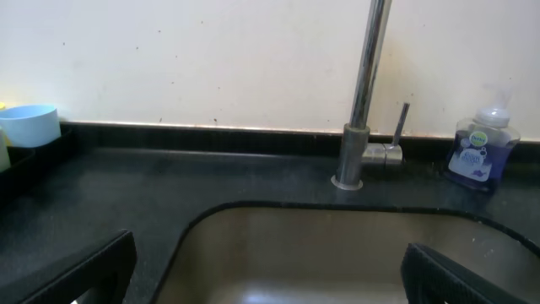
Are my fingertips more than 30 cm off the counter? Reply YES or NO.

NO.

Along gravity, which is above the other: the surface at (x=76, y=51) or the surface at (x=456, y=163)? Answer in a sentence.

Of the surface at (x=76, y=51) and the surface at (x=456, y=163), the surface at (x=76, y=51) is higher.

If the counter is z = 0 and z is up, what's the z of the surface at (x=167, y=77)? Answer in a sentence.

The surface at (x=167, y=77) is 13.1 cm above the counter.

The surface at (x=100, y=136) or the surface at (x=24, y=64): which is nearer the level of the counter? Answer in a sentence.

Of the surface at (x=100, y=136) and the surface at (x=24, y=64), the surface at (x=100, y=136) is lower.

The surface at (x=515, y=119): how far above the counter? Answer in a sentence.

Relative to the counter, the height of the surface at (x=515, y=119) is 7.9 cm.

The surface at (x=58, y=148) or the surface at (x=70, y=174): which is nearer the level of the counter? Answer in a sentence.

Of the surface at (x=58, y=148) and the surface at (x=70, y=174), the surface at (x=70, y=174) is lower.

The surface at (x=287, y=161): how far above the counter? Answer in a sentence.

The surface at (x=287, y=161) is 0.0 cm above the counter.

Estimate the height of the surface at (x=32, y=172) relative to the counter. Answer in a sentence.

The surface at (x=32, y=172) is 1.8 cm above the counter.

